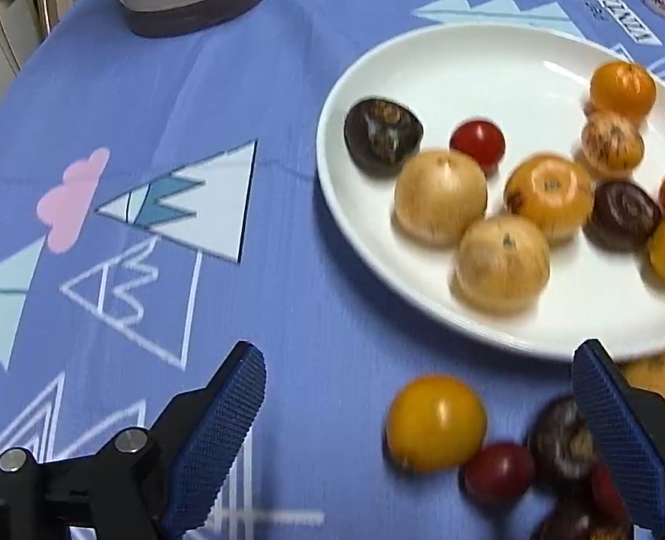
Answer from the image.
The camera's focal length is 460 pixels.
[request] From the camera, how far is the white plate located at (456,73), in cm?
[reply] 29.1 cm
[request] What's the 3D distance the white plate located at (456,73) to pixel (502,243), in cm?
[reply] 16.4 cm
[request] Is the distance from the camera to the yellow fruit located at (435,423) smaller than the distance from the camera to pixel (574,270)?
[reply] yes
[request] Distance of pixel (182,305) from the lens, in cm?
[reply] 22.8 cm
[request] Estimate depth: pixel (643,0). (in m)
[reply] 0.395 m
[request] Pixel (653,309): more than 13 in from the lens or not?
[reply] no
